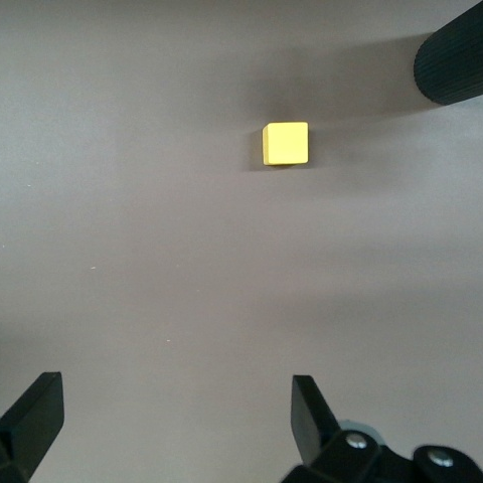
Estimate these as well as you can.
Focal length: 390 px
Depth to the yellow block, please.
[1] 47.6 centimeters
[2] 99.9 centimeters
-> [1]
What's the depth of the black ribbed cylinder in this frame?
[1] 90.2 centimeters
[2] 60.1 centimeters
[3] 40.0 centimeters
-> [3]
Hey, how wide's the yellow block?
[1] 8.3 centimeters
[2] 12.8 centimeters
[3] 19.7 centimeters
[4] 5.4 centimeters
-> [4]
